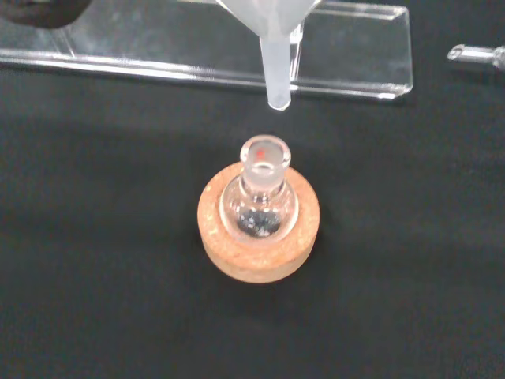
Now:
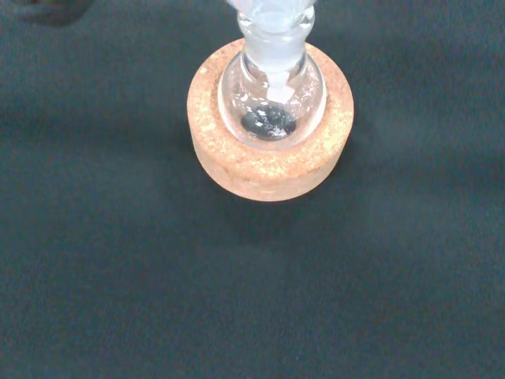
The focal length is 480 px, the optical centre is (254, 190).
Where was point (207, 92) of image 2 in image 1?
[212, 205]
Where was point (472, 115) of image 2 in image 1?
[412, 211]
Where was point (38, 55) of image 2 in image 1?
[84, 175]
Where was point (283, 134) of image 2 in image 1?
[267, 234]
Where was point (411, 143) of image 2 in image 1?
[366, 234]
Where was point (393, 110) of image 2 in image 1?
[352, 209]
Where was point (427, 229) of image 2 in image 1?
[380, 302]
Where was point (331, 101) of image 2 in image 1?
[302, 208]
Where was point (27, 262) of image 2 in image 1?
[79, 336]
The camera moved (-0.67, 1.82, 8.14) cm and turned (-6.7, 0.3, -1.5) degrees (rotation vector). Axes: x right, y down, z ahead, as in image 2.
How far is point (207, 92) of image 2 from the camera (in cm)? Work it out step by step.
In image 1: (212, 205)
Lens distortion: small
Corrected for the turn = (212, 205) rotated by (6.7, -0.3, 1.5) degrees = (210, 148)
Parallax in y = 148 - 92 = 56 px
Pixels from centre = 148 - 190 = -42 px
Depth = (focal length * move down - pixels from centre * move ahead) / parallax = (480 * 1.82 - (-42) * 8.14) / 56 = (873.6 - (-341.88)) / 56 = 1215.48 / 56 = 21.7 cm
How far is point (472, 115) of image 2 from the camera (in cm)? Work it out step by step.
In image 1: (412, 211)
Lens distortion: small
Corrected for the turn = (412, 211) rotated by (6.7, -0.3, 1.5) degrees = (410, 159)
Parallax in x = 410 - 472 = -62 px
Pixels from centre = 410 - 254 = 156 px
Depth = (focal length * move right - pixels from centre * move ahead) / parallax = (480 * (-0.67) - 156 * 8.14) / (-62) = (-321.6 - 1269.84) / (-62) = -1591.44 / (-62) = 25.7 cm
